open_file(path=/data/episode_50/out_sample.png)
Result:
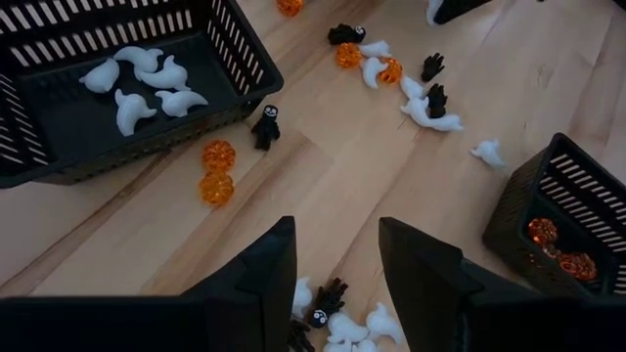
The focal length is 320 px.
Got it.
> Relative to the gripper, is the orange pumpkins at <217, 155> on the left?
yes
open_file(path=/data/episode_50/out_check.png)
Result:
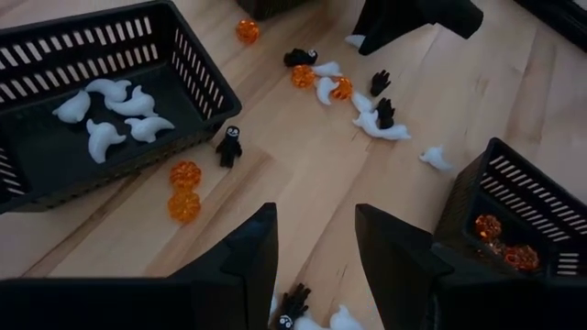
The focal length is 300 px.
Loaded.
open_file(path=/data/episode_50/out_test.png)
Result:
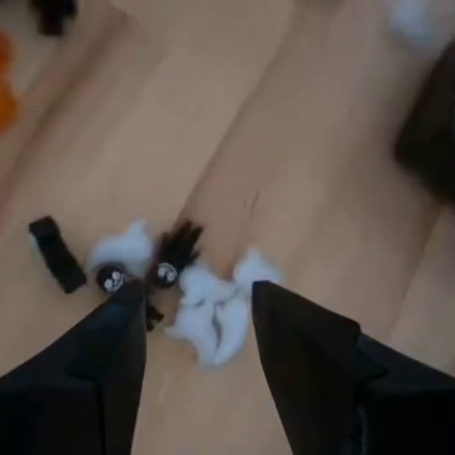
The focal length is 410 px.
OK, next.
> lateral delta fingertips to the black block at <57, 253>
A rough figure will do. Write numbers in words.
left six centimetres
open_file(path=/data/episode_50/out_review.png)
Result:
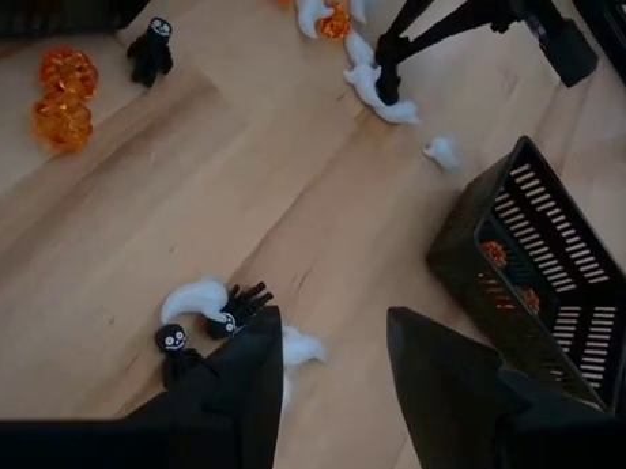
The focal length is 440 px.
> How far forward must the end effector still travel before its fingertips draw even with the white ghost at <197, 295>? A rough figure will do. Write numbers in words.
eight centimetres
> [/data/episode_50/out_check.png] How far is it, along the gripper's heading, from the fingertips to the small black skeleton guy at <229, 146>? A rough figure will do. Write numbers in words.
fourteen centimetres
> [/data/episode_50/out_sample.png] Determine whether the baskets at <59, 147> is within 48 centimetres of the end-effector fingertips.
yes
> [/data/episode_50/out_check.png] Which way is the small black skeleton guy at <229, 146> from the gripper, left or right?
left
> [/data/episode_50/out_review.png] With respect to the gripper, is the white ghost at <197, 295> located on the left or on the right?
left
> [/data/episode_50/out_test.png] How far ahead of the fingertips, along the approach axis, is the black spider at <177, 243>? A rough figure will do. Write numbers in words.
eight centimetres
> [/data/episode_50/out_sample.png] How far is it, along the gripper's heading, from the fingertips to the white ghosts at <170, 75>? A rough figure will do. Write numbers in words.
fourteen centimetres
